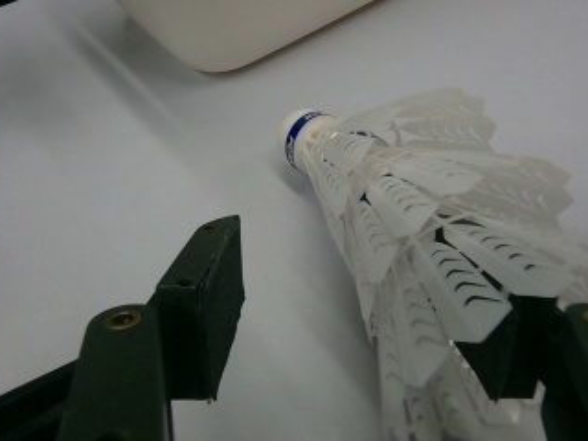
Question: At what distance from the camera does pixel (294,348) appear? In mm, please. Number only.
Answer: 126

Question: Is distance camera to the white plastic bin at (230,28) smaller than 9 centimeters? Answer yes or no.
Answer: no

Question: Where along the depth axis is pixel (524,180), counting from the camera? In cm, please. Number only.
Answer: 14.5

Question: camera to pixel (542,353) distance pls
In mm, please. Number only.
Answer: 69

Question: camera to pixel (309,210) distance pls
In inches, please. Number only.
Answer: 6.3

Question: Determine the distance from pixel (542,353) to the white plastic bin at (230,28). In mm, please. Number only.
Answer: 200

